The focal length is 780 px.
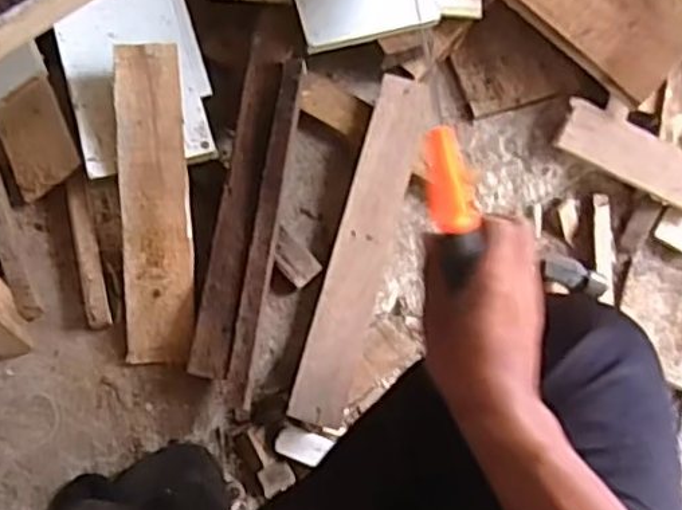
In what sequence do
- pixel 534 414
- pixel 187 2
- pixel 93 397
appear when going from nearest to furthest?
1. pixel 534 414
2. pixel 93 397
3. pixel 187 2

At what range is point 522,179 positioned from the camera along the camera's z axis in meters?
0.827

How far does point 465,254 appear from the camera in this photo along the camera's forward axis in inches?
19.69

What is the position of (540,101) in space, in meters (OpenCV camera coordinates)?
(0.198, -0.156, 0.824)

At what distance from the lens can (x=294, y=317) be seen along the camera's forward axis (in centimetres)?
73.7

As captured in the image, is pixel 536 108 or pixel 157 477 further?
pixel 536 108

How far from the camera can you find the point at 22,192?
71.1 cm

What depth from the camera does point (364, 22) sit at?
768 mm

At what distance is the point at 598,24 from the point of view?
800mm

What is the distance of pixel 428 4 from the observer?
2.538 ft

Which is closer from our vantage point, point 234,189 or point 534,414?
point 534,414

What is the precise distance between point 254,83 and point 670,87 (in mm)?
437

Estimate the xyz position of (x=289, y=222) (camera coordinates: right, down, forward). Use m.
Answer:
(-0.052, -0.032, 0.760)

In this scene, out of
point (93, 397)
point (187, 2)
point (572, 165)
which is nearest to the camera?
point (93, 397)

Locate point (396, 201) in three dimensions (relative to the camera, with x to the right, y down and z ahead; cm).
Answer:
(5.0, -5.0, 74.9)

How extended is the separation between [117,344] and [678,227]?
0.576 meters

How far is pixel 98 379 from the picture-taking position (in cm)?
68.5

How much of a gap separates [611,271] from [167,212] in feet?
1.458

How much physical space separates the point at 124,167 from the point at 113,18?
0.534ft

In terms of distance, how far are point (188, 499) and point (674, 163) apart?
585 mm

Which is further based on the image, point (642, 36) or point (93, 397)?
point (642, 36)

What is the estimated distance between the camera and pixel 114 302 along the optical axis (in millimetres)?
704

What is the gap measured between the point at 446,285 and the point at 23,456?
1.350ft
